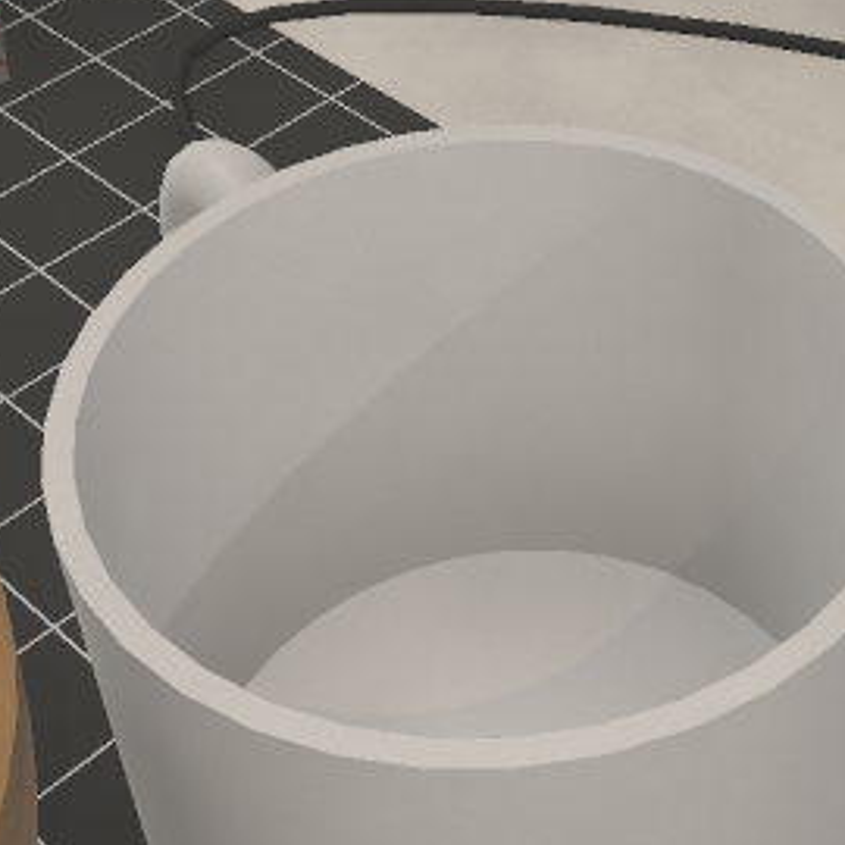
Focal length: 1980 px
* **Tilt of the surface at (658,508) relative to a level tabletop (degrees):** 90°
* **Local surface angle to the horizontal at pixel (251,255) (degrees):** 90°
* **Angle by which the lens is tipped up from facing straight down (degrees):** 45°
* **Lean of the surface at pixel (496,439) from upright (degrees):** 0°
